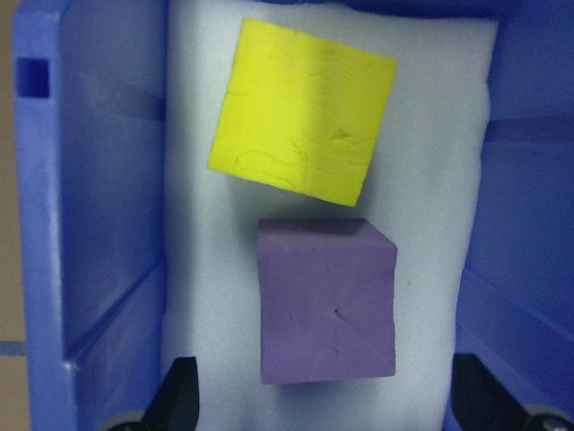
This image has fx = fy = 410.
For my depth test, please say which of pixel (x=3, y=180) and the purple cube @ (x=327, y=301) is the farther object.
Pixel (x=3, y=180)
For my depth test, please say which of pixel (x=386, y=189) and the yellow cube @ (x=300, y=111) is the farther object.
Pixel (x=386, y=189)
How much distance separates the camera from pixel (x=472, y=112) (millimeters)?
224 mm
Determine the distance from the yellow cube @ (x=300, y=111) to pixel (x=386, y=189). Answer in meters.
0.09 m
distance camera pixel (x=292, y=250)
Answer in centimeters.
17 cm
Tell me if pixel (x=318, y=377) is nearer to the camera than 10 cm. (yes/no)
No
